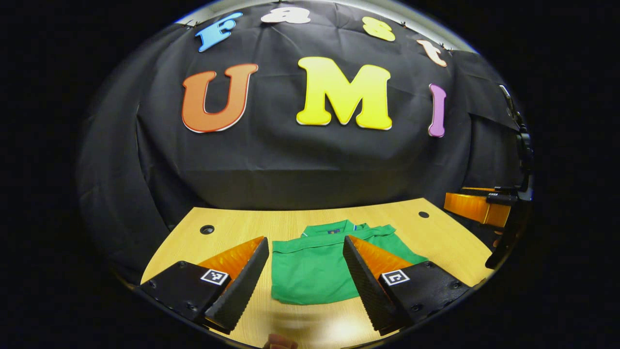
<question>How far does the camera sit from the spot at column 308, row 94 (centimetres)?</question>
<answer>~45.6 centimetres</answer>
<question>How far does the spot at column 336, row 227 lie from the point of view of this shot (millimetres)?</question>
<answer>~467 millimetres</answer>
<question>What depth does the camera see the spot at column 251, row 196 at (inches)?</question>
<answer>~21.4 inches</answer>
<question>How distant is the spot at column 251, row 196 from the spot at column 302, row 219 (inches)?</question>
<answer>~8.4 inches</answer>
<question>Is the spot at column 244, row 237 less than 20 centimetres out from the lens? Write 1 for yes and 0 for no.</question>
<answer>0</answer>
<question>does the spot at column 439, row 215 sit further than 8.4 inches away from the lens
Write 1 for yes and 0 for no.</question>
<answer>1</answer>
